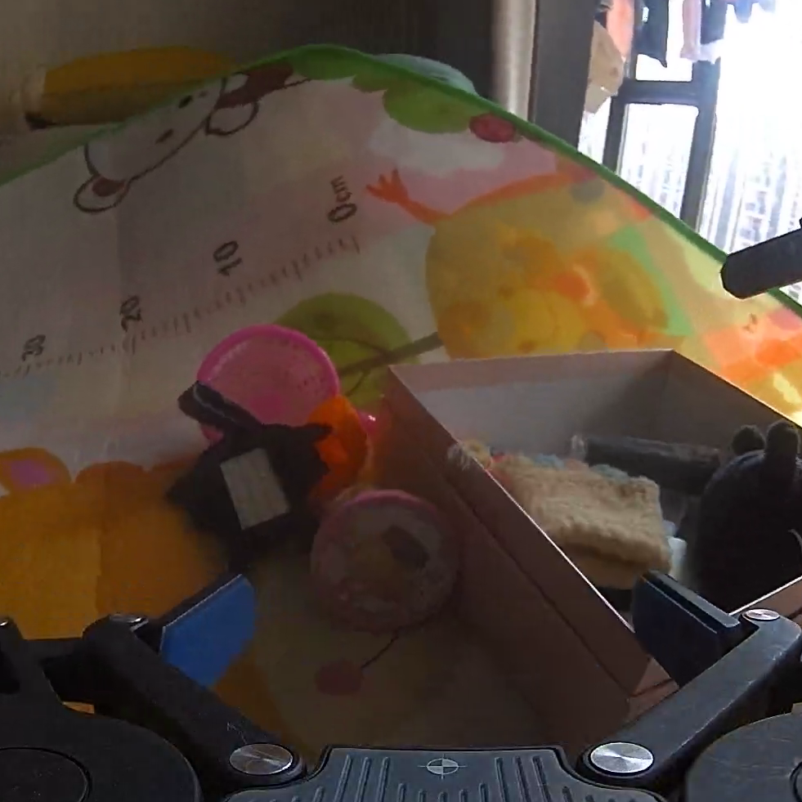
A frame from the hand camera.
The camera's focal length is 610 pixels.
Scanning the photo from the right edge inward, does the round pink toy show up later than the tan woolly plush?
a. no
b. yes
b
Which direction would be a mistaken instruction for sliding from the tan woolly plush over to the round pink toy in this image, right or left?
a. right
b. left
a
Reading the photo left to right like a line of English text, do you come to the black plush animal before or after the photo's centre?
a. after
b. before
a
